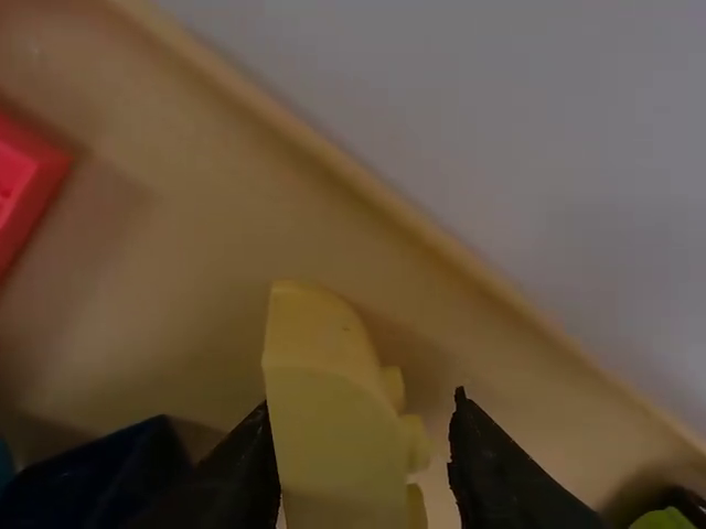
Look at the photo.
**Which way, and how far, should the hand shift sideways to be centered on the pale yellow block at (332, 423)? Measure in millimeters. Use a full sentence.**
Lining my fingers up with the pale yellow block at (332, 423) takes a sideways move of 5 mm to the left.

